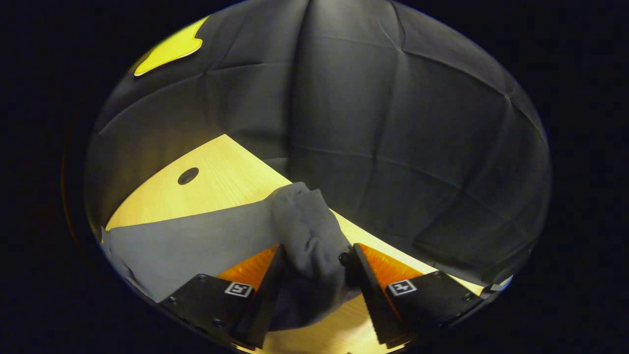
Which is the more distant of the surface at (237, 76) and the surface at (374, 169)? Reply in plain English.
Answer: I'd go with the surface at (374, 169).
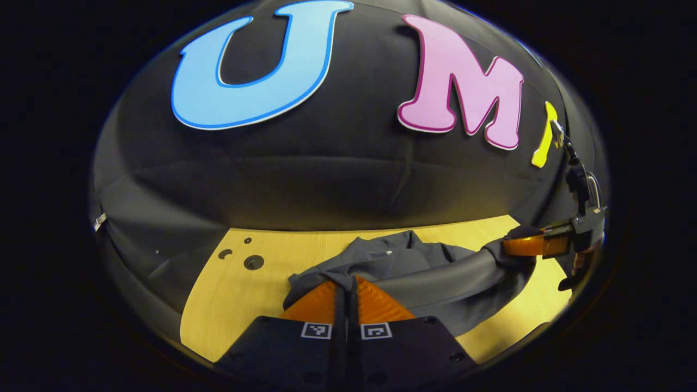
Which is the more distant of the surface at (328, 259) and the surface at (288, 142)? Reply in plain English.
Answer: I'd go with the surface at (328, 259).
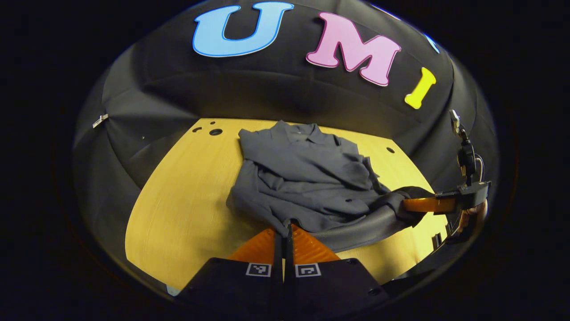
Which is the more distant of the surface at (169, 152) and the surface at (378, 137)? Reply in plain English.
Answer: I'd go with the surface at (378, 137).
